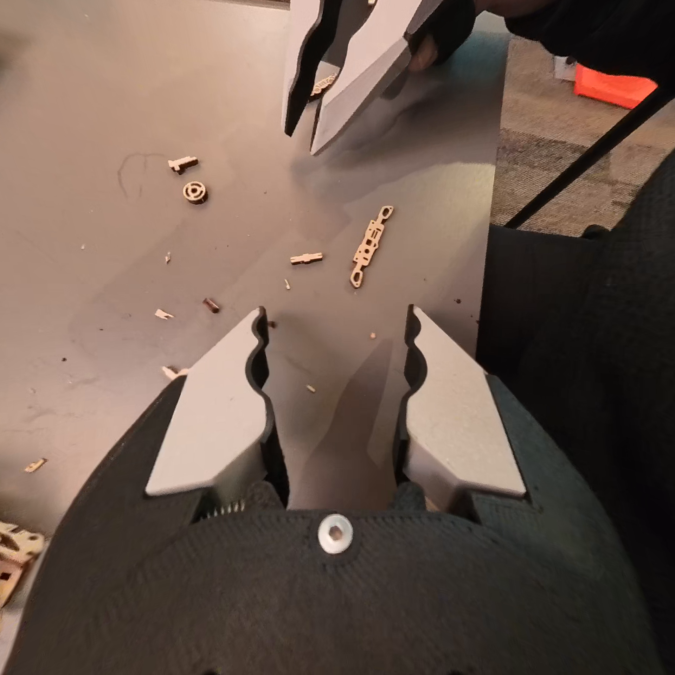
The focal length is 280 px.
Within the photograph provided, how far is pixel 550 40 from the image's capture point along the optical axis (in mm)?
184

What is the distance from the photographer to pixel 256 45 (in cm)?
19.4

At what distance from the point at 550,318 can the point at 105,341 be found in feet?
0.843

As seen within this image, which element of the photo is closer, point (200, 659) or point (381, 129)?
point (200, 659)

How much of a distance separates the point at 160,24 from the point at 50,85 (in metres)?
0.083

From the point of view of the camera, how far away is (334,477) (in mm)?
146

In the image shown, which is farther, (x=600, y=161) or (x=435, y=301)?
(x=600, y=161)

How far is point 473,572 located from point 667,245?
0.161 m

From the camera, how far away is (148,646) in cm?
3.8

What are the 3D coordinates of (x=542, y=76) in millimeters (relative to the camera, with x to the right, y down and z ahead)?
(782, -996, 1082)

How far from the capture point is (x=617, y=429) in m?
0.136

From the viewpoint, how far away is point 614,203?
3.244 feet

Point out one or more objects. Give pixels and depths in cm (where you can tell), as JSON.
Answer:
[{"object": "grey table", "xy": [109, 91], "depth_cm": 18.1}, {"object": "orange box", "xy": [613, 87], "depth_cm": 104.0}, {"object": "long pierced strip", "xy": [372, 246], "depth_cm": 16.7}, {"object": "short peg", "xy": [306, 258], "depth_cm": 16.3}, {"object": "round ring", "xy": [195, 191]}]

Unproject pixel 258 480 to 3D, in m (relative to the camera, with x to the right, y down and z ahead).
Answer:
(-0.020, 0.037, 0.072)

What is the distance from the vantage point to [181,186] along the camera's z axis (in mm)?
172

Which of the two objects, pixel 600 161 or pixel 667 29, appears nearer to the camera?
pixel 667 29

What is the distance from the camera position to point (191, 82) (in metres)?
0.186

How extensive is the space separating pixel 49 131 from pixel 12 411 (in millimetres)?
167
